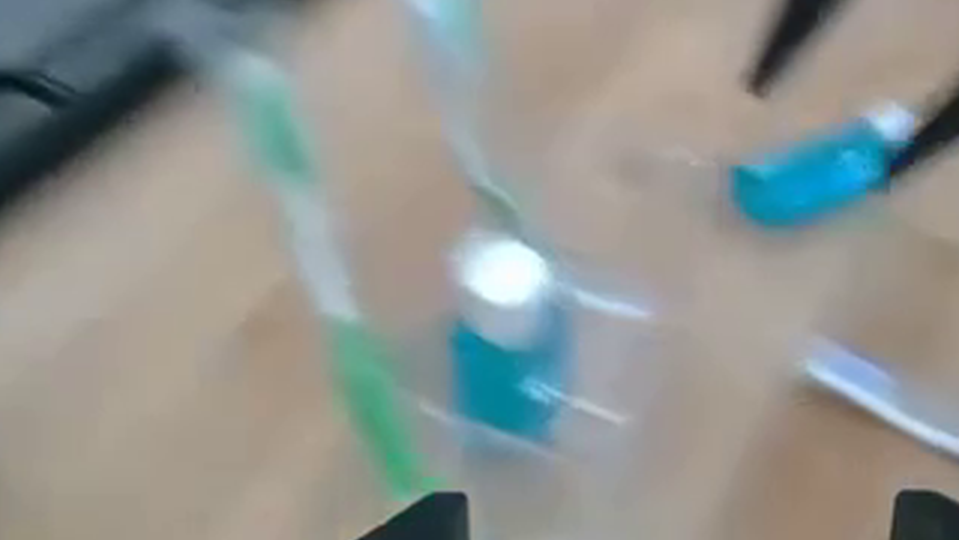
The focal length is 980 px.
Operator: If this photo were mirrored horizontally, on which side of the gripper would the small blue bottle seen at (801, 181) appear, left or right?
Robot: left
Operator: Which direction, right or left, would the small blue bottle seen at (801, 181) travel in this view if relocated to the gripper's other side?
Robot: left
